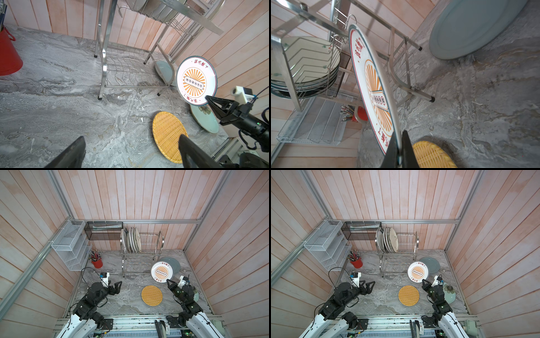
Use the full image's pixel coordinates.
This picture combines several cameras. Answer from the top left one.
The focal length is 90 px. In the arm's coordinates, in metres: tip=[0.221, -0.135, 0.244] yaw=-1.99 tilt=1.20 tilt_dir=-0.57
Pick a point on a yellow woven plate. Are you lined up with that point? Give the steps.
Yellow woven plate: pixel (167, 133)
Going straight down, the gripper lands at: (99, 161)
Gap right in the image ≈ 0.257 m
Gap up in the image ≈ 0.091 m
Image right, in the arm's axes = (cos(yaw), sin(yaw)) = (cos(-1.99), sin(-1.99)) = (-0.407, -0.913)
Image up, in the arm's axes = (-sin(yaw), cos(yaw)) = (0.913, -0.407)
Move = gap right × image right + gap up × image up = 0.257 × (-0.407, -0.913) + 0.091 × (0.913, -0.407) = (-0.022, -0.272) m
Goal = tip + move = (0.221, -0.135) + (-0.022, -0.272) = (0.199, -0.407) m
Length of the move = √((-0.022)² + (-0.272)²) = 0.273 m
Lined up (within 0.02 m)? 0.273 ≥ 0.02, so no
